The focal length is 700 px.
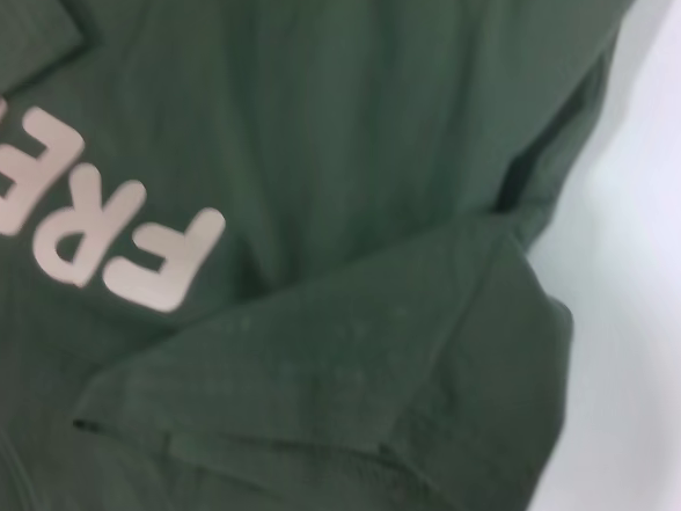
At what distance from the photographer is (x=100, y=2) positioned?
31.0 centimetres

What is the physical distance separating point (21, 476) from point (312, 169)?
0.164 m

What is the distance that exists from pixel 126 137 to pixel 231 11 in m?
0.069

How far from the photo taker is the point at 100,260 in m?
0.282

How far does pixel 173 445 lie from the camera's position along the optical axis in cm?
26.0

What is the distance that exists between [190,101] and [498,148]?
0.417 ft

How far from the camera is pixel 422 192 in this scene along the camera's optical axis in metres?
0.266

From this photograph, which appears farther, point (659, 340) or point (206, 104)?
point (206, 104)

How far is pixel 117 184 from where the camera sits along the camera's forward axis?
0.290 m

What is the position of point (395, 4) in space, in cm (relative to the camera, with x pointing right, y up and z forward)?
(2.2, 10.0, 28.1)

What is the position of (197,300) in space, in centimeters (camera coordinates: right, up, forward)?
(-5.5, -1.7, 27.2)

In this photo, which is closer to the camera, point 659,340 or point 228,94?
point 659,340

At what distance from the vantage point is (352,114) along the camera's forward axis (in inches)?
10.90

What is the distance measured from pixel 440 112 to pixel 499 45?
3.4 centimetres

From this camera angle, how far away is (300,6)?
0.949 ft

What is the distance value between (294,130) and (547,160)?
9.8 cm

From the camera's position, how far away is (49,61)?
1.013 ft

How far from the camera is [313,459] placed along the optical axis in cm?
24.4

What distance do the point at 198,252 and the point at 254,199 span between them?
30 mm

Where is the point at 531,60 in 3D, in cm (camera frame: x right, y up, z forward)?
(7.1, 7.3, 26.4)
